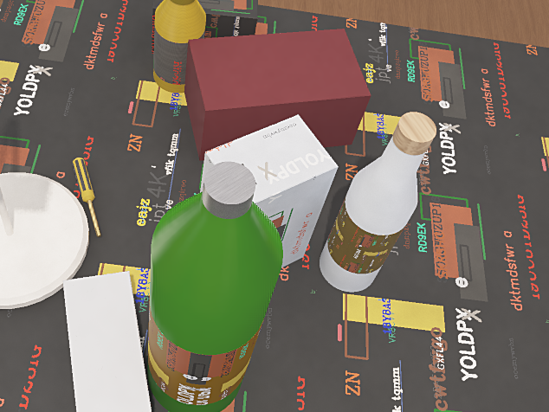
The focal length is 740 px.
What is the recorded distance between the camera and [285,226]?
26.39 inches

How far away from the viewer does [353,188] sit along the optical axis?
64.6 centimetres

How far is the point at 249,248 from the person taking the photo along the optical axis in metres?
0.452

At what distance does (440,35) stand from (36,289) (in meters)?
0.613

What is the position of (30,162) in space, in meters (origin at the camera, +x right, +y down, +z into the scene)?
(-0.260, -0.047, 0.776)

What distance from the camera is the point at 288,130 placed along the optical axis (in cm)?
64.1

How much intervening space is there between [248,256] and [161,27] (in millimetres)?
408

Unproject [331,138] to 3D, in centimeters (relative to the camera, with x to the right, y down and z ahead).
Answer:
(6.4, -7.7, 83.3)

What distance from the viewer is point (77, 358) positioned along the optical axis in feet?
1.963

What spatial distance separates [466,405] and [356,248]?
0.183 meters

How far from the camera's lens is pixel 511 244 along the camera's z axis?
814mm

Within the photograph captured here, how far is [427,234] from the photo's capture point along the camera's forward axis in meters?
0.804

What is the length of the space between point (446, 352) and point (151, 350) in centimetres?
30.3

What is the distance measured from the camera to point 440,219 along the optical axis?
32.18 inches

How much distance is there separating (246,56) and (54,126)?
8.91 inches

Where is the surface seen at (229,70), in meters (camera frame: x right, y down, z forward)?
(-0.048, -0.143, 0.771)

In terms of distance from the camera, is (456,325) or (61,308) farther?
(456,325)

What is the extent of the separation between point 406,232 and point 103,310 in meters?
0.343

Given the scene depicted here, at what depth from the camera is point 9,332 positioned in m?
0.673
